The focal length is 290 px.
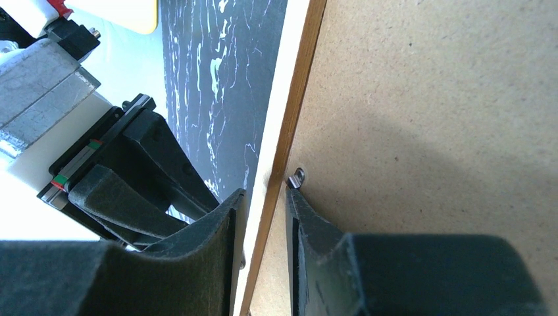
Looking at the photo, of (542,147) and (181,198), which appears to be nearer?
(542,147)

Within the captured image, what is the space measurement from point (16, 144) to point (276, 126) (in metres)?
0.100

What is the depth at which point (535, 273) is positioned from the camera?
6.5cm

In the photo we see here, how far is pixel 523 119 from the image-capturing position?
6.3 cm

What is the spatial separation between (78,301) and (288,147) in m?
0.123

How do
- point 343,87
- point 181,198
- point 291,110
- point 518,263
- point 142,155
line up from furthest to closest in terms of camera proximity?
point 181,198 → point 142,155 → point 291,110 → point 343,87 → point 518,263

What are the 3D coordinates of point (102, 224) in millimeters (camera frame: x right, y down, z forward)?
(-102, 37, 163)

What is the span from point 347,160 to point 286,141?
4.1 cm

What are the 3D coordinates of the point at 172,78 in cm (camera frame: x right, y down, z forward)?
(-16.7, -12.8, 44.3)

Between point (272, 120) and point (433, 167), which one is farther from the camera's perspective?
point (272, 120)

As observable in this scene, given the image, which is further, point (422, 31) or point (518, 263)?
point (422, 31)

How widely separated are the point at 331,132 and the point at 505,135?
6.2cm

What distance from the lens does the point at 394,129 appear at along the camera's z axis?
93mm

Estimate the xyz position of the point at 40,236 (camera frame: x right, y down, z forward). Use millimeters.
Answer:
(-520, 163, 614)

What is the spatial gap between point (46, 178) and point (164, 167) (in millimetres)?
57

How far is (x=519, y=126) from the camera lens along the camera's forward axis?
64 mm

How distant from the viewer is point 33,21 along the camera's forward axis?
114 mm

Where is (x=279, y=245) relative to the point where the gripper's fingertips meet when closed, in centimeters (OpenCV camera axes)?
(0.8, 3.6, 3.1)

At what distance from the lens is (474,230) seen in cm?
7.6

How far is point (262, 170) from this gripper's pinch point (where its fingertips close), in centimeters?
1.8

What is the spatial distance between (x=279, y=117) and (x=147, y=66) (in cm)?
48.8

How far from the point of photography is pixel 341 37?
0.106 m

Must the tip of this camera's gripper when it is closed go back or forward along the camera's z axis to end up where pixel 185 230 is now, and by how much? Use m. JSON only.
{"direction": "back", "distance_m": 0.060}

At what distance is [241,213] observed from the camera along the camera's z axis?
0.420 feet

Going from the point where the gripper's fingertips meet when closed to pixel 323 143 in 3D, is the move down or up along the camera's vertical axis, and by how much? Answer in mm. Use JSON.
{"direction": "up", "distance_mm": 25}

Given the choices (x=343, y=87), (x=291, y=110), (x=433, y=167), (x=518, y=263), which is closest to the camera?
(x=518, y=263)

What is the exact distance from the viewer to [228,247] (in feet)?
0.314
